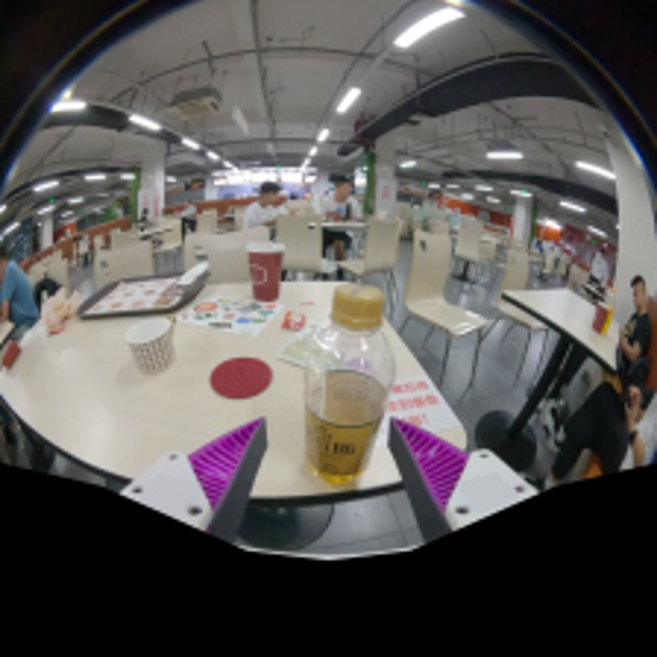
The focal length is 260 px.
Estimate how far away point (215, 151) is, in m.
5.424
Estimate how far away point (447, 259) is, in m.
1.450
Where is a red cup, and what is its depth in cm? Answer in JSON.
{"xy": [265, 259], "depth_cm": 53.3}
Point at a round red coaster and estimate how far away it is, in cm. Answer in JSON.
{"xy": [239, 376], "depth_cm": 34.1}
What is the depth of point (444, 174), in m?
6.248
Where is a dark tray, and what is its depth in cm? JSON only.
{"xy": [192, 291], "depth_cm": 56.0}
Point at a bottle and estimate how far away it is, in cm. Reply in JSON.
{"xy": [350, 365], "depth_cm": 14.5}
